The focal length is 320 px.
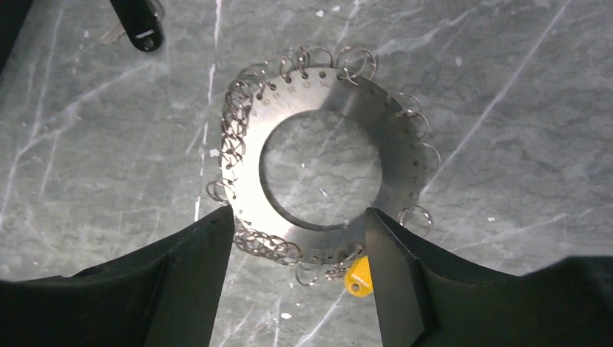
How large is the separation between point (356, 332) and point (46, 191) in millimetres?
283

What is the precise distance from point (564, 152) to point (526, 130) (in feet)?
0.092

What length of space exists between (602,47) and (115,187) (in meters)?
0.349

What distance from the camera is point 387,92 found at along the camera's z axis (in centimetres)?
21.0

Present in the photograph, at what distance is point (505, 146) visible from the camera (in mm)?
206

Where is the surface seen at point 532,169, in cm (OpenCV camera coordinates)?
(14.8, -0.2, 20.6)

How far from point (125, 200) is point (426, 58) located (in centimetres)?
25.0

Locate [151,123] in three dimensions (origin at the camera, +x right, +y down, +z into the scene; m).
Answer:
(-0.117, -0.038, 0.243)

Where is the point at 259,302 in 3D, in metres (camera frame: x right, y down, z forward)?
(-0.038, 0.106, 0.262)

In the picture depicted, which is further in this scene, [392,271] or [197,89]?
[197,89]

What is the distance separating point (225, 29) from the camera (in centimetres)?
21.9

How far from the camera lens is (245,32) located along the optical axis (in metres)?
0.218

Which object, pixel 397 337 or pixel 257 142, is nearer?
pixel 397 337

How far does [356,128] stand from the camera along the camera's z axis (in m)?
0.219

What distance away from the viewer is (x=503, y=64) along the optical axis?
0.196 meters

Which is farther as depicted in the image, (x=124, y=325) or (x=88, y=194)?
(x=88, y=194)

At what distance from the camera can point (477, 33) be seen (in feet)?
0.638

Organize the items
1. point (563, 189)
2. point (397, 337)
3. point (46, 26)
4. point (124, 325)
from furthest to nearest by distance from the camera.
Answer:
point (46, 26) → point (563, 189) → point (397, 337) → point (124, 325)

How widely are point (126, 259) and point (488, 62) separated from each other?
0.217 m

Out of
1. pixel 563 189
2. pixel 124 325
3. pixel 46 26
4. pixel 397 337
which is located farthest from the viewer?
pixel 46 26

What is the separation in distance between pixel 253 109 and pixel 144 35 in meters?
0.091

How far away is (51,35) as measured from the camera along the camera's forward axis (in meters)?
0.242

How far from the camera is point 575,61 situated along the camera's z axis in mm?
189
